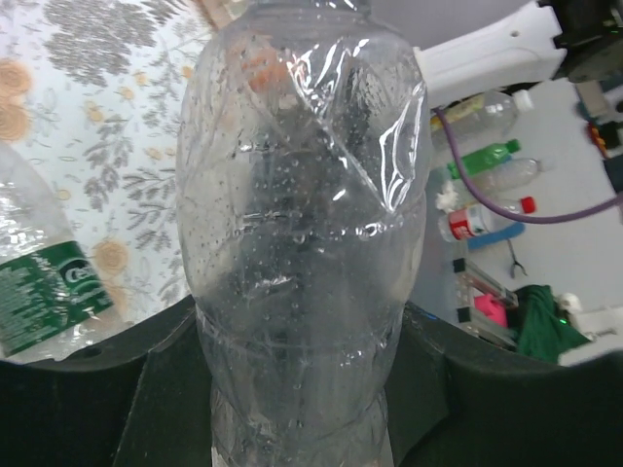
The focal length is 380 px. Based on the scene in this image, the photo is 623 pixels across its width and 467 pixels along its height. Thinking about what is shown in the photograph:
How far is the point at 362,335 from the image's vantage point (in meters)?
0.097

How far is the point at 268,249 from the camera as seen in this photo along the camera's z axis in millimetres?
88

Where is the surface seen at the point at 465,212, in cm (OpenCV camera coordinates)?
(32.2, -4.9, 75.7)

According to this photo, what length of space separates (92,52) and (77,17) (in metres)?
0.037

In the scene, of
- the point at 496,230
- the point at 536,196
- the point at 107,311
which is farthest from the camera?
the point at 536,196

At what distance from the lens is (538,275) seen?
2.049m

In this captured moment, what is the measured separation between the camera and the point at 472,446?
0.062 metres

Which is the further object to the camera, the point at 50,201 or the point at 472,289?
the point at 472,289

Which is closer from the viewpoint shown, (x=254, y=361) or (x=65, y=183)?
(x=254, y=361)

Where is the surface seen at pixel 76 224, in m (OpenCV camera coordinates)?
(-0.192, -0.011, 0.319)

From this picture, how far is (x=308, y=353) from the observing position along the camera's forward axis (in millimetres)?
94

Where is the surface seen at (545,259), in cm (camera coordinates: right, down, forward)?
(130.7, 12.0, 204.5)

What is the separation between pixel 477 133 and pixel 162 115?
0.587m

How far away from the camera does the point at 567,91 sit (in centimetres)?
231.9

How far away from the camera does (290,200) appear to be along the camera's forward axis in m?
0.086

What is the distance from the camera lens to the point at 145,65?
41.6cm

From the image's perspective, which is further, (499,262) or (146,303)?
(499,262)

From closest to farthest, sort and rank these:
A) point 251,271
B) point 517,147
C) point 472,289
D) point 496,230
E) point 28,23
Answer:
1. point 251,271
2. point 28,23
3. point 496,230
4. point 472,289
5. point 517,147

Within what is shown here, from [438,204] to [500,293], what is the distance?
0.836ft

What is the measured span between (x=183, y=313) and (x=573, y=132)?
2711 mm

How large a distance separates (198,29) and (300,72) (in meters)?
0.488

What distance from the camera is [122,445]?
6.3 centimetres

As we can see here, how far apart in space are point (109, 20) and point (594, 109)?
79.5 cm
